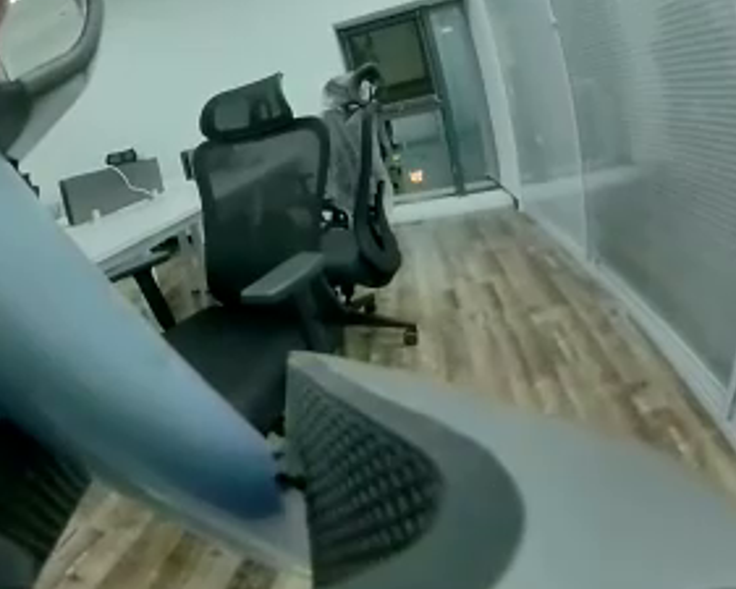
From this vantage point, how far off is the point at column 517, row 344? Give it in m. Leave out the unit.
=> 1.936
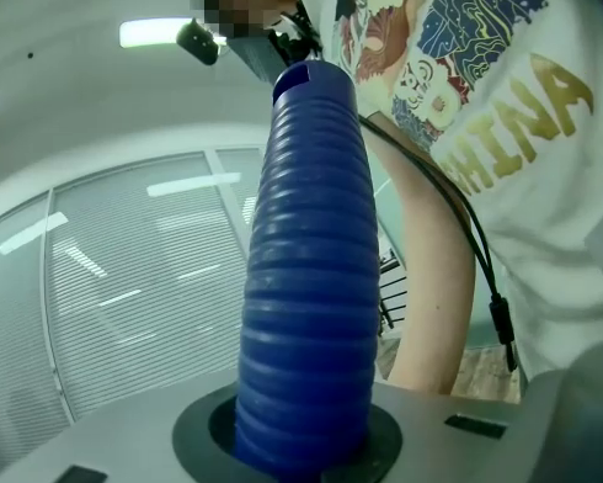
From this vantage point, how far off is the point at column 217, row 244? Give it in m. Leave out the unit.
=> 1.065
